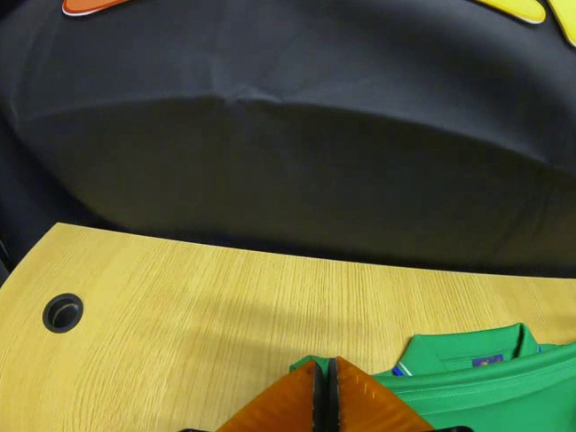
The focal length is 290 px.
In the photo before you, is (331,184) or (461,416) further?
(331,184)

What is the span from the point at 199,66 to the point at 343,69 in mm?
115

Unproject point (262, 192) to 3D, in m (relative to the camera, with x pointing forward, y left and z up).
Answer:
(0.261, 0.024, 0.024)

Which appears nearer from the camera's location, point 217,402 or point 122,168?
point 217,402

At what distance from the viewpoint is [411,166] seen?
219mm

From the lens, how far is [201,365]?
178 mm

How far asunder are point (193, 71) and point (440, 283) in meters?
0.34

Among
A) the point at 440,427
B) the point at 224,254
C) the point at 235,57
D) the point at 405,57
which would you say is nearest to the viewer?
the point at 440,427

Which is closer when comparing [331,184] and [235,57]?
[235,57]

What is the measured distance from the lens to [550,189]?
19.8 centimetres

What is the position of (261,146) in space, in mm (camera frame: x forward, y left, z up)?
(231, 23, 66)

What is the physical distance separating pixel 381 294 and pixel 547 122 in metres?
0.25

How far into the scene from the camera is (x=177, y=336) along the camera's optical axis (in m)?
0.20

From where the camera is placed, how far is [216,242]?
31.0cm

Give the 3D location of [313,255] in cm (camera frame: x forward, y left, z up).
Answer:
(30.2, -2.7, -4.8)

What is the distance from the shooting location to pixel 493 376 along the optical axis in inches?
5.80

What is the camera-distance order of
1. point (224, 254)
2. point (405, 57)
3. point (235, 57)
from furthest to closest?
point (224, 254) → point (235, 57) → point (405, 57)

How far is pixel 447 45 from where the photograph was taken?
0.507 feet

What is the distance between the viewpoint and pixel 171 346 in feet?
0.62

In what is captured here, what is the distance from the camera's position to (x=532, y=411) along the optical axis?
10.9 centimetres

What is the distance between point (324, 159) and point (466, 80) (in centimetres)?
14.1

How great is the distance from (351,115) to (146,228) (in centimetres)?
26.0

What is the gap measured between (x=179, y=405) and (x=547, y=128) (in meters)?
0.39
